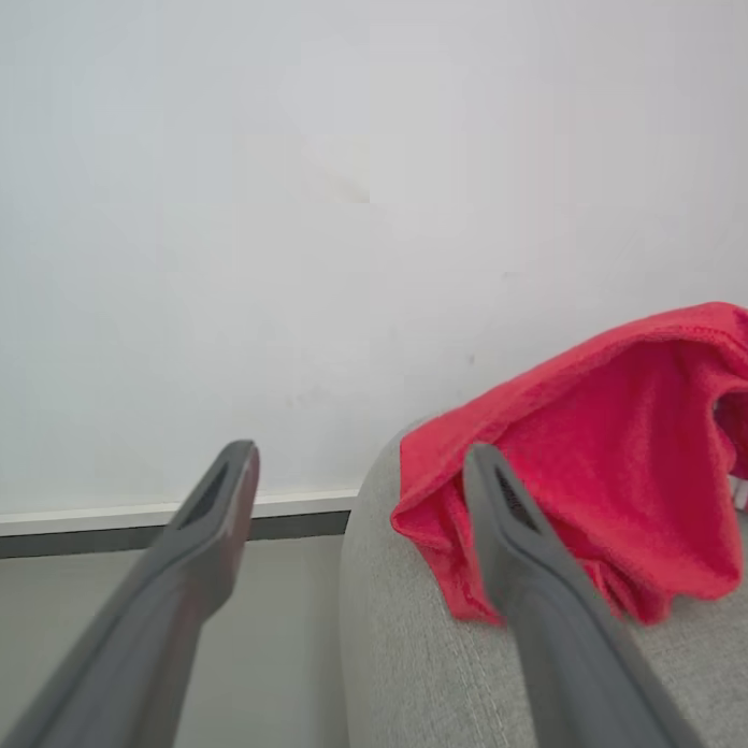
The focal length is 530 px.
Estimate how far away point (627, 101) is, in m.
0.478
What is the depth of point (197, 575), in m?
0.081
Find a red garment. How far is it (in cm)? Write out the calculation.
Pixel: (620, 444)
Opposite edges: (572, 349), (697, 597)
Apparent size = sqrt((697 - 572)^2 + (597 - 349)^2) = 278 px
Real size ≈ 10.0 cm
Depth = focal length * real size / apparent size = 530 * 10.0 / 278 = 19.1 cm
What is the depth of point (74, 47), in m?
0.411
